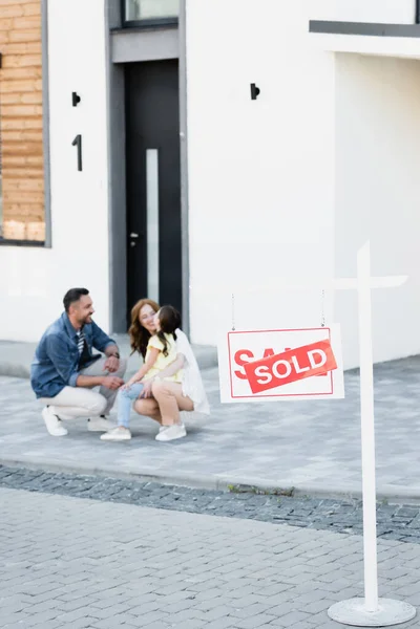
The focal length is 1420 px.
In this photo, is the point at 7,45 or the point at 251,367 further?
the point at 7,45

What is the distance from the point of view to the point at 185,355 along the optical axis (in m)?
10.9

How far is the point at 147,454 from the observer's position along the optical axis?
10438mm

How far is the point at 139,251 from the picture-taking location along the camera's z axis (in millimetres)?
15977

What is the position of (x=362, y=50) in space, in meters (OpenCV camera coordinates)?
(1.44, -2.48, 13.34)

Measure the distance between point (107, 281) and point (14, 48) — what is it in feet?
9.79

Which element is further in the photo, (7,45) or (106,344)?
(7,45)

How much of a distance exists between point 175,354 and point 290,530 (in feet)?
9.70

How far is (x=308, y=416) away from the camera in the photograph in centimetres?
1191

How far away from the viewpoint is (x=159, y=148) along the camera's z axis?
15.8 meters

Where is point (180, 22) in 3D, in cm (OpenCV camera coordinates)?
(-31, -306, 1484)

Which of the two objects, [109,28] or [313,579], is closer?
[313,579]

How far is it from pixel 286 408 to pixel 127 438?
1905 mm

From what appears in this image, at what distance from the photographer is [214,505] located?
8977 millimetres

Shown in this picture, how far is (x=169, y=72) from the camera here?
51.0ft

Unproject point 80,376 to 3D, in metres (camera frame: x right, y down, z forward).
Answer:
(-1.02, 0.49, 11.20)

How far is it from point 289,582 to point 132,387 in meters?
3.94

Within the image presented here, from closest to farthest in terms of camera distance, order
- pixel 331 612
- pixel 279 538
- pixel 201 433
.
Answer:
pixel 331 612 < pixel 279 538 < pixel 201 433

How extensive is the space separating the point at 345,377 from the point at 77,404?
3.53 metres

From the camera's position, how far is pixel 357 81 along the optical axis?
13992mm

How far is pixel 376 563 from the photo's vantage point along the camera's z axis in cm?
688

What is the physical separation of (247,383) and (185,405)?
167 inches

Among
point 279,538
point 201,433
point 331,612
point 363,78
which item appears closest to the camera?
point 331,612
